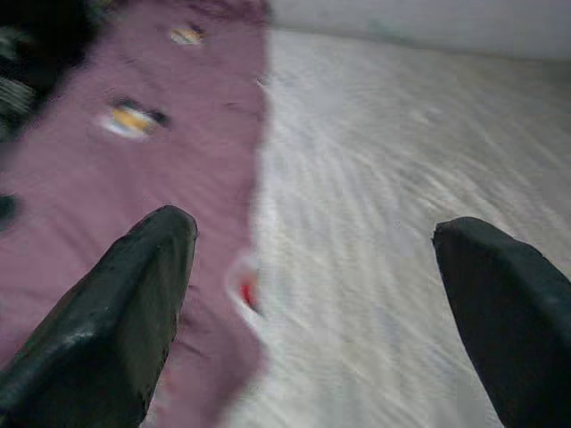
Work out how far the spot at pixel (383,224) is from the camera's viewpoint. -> 64.5cm
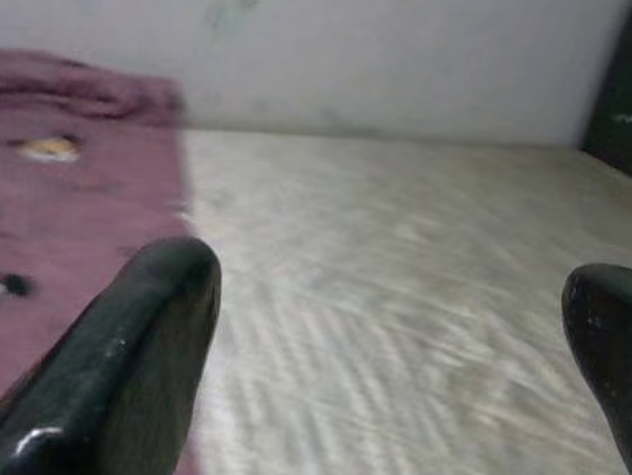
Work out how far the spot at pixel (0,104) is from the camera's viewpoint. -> 118.4cm
